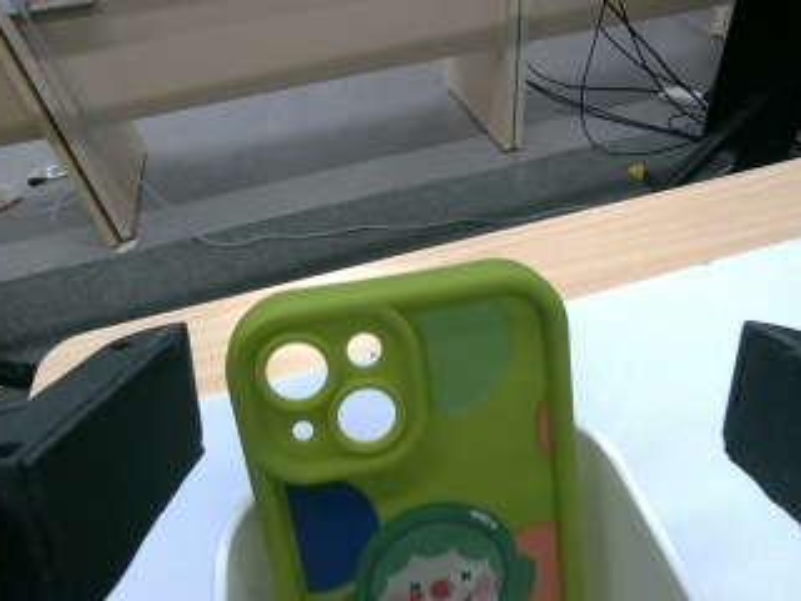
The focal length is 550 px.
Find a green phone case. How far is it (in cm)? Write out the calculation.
Pixel: (426, 426)
Edge pixels: (246, 449), (573, 427)
Size in pixels = sqrt((573 - 246)^2 + (449 - 427)^2) = 328 px
True size: about 7.4 cm
Distance = focal length * true size / size in pixels = 550 * 7.4 / 328 = 12.4 cm
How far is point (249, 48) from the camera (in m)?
1.333
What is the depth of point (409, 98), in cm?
206.6
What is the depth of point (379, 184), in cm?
164.7
